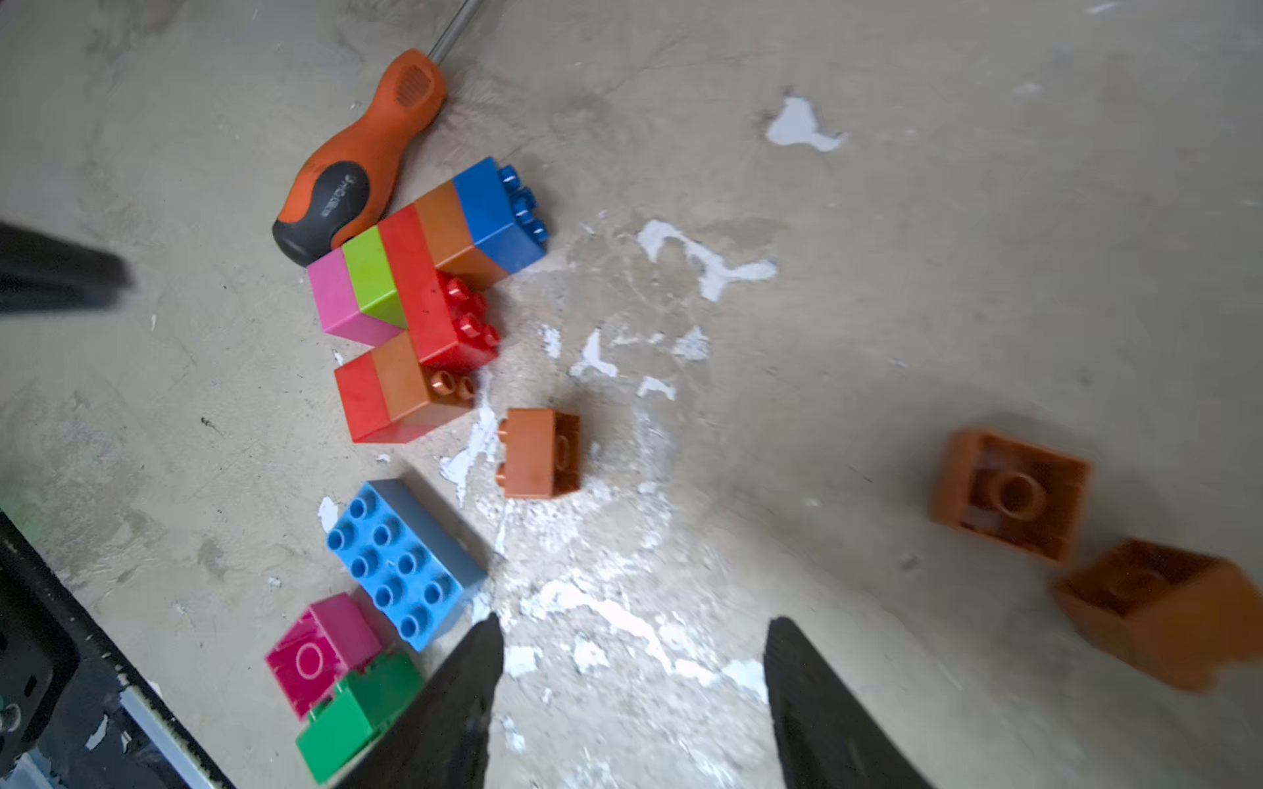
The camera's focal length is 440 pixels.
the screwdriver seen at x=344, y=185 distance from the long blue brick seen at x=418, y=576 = 6.5 inches
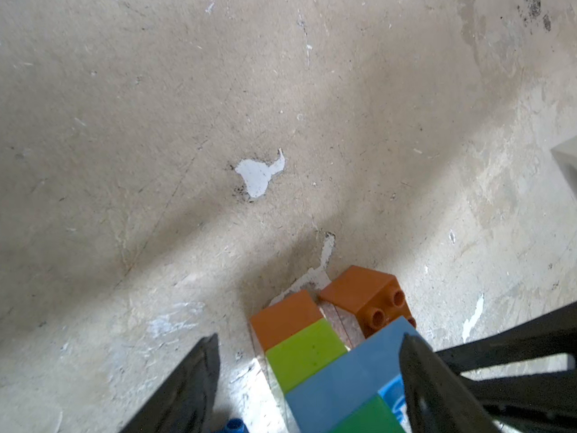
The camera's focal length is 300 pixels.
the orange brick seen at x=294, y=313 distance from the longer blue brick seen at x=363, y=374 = 1.7 inches
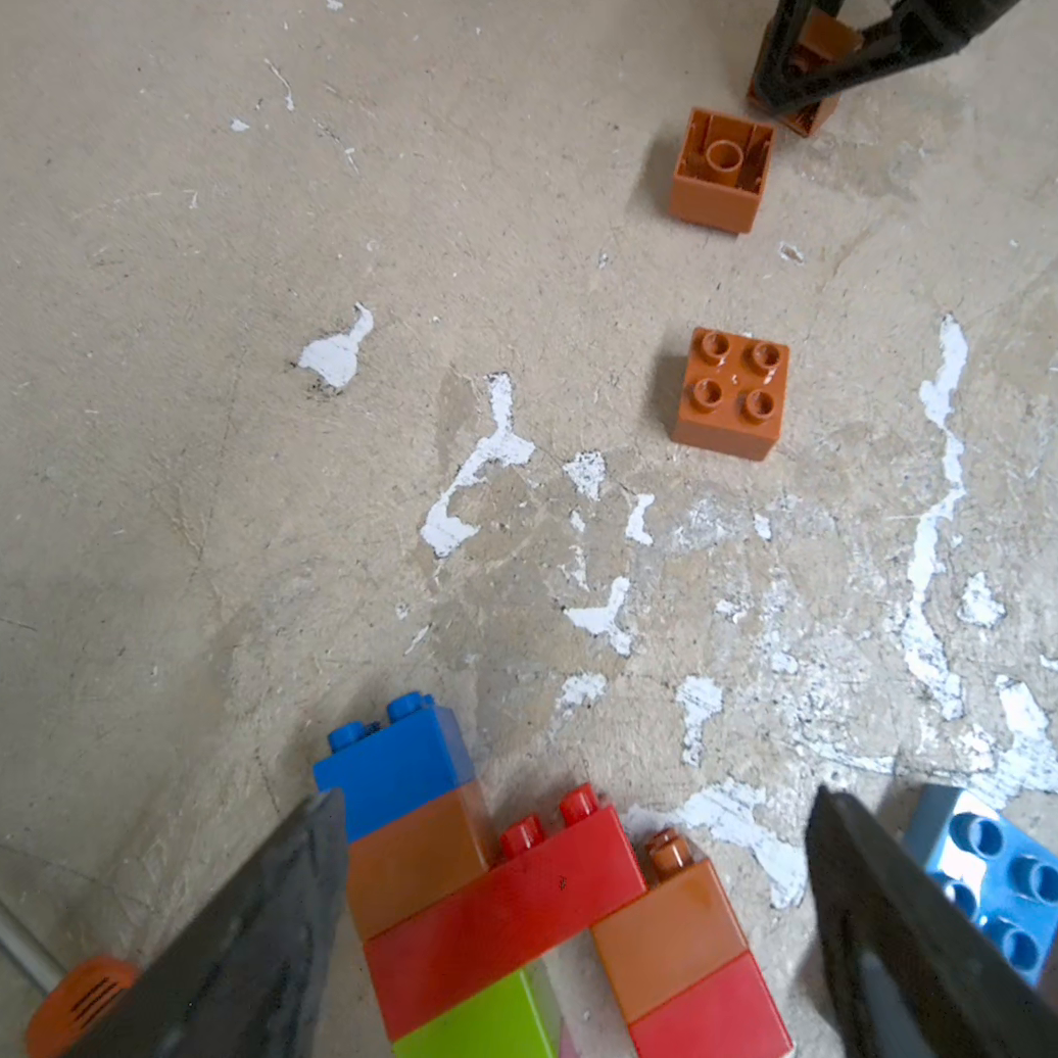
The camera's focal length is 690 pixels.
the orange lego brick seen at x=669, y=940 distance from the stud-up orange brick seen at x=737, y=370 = 5.7 inches
